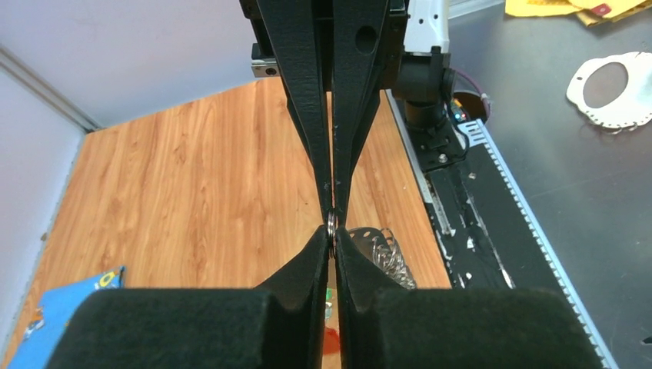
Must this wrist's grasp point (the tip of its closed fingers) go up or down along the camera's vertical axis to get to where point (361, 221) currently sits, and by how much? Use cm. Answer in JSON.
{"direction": "down", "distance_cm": 3.2}

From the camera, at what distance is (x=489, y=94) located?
56.4 cm

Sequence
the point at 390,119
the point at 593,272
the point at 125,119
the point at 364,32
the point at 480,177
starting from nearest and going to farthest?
the point at 364,32, the point at 593,272, the point at 480,177, the point at 390,119, the point at 125,119

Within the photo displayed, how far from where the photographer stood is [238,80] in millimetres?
805

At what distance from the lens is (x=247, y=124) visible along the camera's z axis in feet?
2.218

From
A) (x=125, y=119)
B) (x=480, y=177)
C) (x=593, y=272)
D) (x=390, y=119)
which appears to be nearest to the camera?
(x=593, y=272)

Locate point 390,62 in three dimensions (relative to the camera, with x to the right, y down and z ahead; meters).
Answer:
(0.029, -0.062, 0.164)

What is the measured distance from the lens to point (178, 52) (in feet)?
2.385

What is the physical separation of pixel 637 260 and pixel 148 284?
26.63 inches

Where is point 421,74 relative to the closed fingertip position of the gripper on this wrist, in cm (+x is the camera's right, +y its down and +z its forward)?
(12.0, -16.9, 28.9)

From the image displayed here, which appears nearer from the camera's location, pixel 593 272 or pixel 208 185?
pixel 593 272

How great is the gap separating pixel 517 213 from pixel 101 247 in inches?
27.33

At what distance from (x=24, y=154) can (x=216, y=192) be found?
0.437 meters

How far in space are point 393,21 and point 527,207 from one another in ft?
1.311

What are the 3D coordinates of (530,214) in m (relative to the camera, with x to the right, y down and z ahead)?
(0.267, 0.035, 0.442)

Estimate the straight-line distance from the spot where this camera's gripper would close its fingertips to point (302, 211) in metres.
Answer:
0.389

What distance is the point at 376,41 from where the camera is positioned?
120 mm

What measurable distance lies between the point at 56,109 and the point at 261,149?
544 mm

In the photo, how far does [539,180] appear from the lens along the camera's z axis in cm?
46.4

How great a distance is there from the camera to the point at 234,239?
1.766 ft

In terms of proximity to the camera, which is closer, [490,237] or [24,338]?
[490,237]

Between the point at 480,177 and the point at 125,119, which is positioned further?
the point at 125,119

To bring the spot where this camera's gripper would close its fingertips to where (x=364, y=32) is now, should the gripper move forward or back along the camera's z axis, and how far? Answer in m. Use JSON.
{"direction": "back", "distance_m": 0.029}

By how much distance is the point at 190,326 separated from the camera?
0.032m

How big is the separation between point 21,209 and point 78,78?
307mm

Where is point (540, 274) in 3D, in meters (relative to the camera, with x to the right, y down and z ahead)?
(0.255, 0.106, 0.401)

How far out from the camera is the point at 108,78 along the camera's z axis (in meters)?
0.750
